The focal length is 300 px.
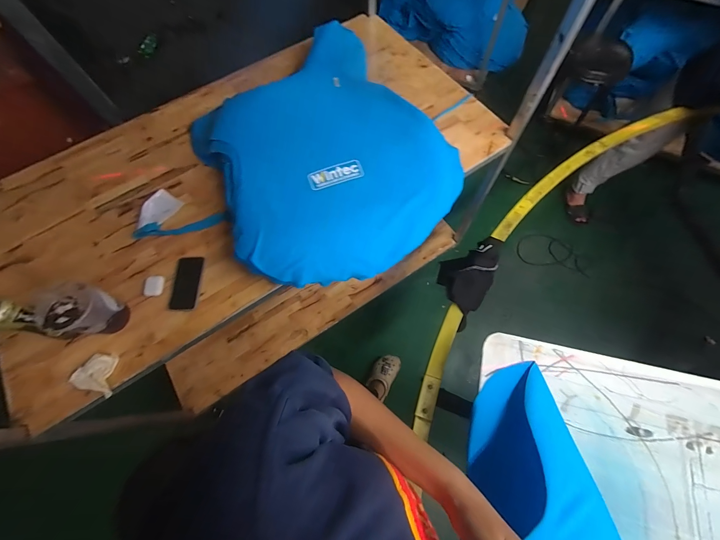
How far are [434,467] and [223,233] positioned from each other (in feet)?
2.430

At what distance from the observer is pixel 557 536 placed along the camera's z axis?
0.407 meters

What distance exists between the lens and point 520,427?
0.571m

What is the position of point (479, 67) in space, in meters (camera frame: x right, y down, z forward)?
(0.759, -1.286, 1.929)

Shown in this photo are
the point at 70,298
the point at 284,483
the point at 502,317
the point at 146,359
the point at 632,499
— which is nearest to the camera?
the point at 284,483

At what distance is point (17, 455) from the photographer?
33.50 inches

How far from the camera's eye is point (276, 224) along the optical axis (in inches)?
27.74

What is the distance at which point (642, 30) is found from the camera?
1511mm

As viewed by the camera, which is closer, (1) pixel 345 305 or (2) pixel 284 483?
(2) pixel 284 483

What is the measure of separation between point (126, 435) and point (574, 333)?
75.22 inches

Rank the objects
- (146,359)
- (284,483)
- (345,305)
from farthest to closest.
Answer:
(345,305) → (146,359) → (284,483)

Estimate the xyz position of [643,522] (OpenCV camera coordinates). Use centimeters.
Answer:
(52.2, 46.7, 56.0)

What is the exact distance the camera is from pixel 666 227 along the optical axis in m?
1.433

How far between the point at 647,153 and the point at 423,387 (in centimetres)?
147.5

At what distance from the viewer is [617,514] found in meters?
0.569

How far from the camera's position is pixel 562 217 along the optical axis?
5.526 feet

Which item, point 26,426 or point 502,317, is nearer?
point 26,426

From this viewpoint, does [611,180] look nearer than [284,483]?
No

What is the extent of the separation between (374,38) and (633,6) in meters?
1.355

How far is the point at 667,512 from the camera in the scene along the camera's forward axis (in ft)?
1.850

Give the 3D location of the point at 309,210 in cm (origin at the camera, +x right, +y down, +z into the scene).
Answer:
(-12.0, -14.2, 72.8)

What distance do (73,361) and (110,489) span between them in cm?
51.2

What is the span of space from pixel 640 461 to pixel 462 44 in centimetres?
220.9
